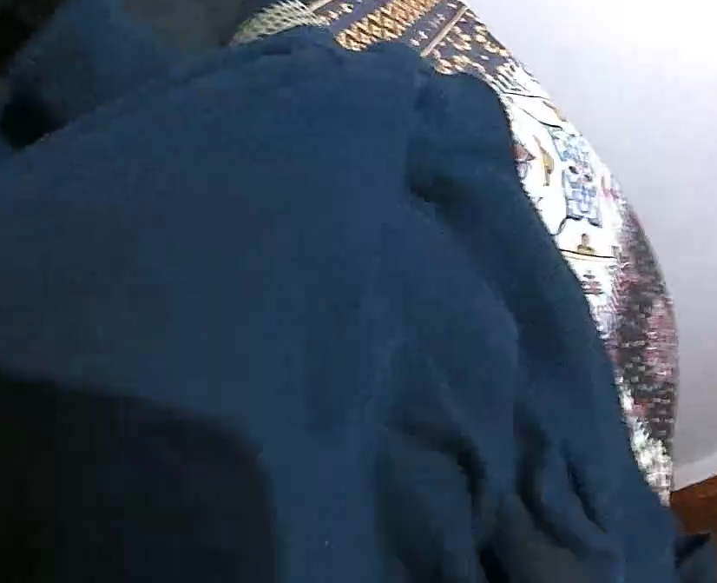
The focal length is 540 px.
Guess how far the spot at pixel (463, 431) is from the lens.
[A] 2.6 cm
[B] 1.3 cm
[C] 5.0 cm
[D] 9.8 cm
D
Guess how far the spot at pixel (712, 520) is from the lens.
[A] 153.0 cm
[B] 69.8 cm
A
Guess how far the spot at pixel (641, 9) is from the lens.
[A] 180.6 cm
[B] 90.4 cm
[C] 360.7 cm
B
